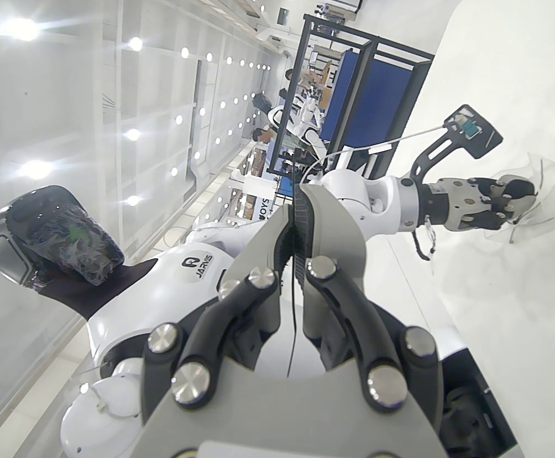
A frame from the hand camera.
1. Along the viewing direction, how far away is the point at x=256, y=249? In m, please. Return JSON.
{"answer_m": 0.10}
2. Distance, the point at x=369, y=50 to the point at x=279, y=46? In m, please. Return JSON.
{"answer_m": 5.87}
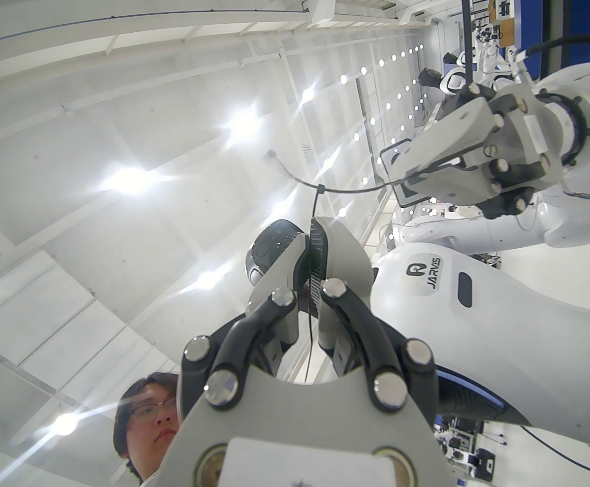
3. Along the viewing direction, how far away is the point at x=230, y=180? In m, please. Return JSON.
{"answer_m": 4.01}
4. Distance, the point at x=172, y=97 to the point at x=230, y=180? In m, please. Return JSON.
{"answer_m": 1.59}
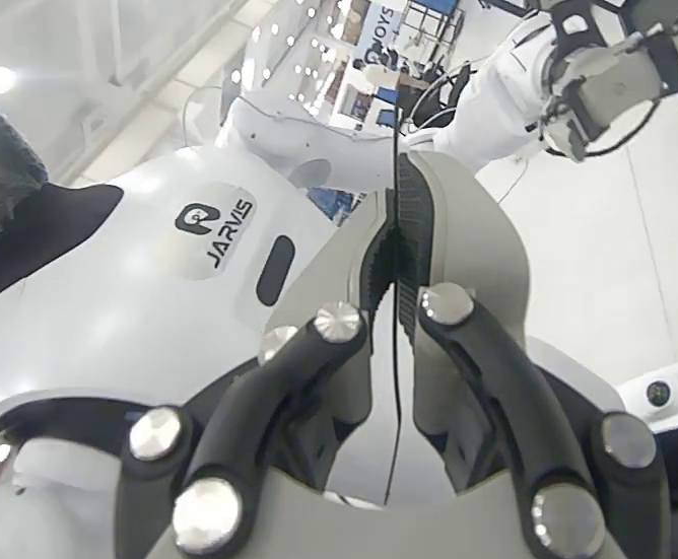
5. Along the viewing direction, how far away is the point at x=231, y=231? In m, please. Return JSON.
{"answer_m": 0.40}
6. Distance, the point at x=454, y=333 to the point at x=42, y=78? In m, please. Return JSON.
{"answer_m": 4.45}
